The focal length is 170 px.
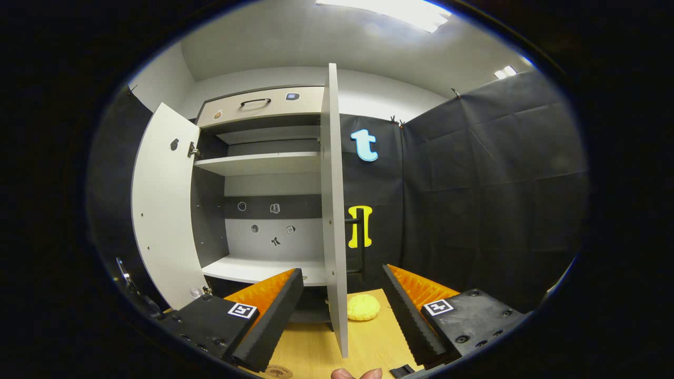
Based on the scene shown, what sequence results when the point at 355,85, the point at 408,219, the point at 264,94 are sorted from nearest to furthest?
the point at 264,94
the point at 408,219
the point at 355,85

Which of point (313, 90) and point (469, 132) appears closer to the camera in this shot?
point (313, 90)

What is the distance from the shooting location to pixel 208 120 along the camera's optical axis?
43.7 centimetres

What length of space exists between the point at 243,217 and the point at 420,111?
253.5 centimetres

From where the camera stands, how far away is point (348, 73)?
5.978 feet

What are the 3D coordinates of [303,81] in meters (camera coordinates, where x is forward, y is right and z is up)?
(1.558, -0.411, 1.511)

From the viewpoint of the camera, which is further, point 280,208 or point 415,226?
point 415,226

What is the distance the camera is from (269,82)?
1.415 m

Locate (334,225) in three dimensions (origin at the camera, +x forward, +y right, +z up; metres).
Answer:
(0.226, -0.004, -0.050)

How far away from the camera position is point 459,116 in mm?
722

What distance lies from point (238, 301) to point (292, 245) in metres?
0.731

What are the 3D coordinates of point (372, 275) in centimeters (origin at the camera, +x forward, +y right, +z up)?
(109.0, 25.6, -67.9)

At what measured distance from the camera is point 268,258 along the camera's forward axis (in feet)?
2.322

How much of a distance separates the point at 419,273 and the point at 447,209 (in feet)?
1.789

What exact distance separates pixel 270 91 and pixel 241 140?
1.011 feet

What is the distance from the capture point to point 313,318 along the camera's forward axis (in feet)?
1.631

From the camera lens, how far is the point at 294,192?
2.574ft

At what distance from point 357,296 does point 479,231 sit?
70.6cm

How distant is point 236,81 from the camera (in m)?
1.194

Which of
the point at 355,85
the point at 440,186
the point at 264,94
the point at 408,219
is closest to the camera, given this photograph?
the point at 264,94

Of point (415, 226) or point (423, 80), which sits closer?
point (415, 226)

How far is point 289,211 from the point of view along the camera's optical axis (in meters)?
0.775

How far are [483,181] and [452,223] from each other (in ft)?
1.058
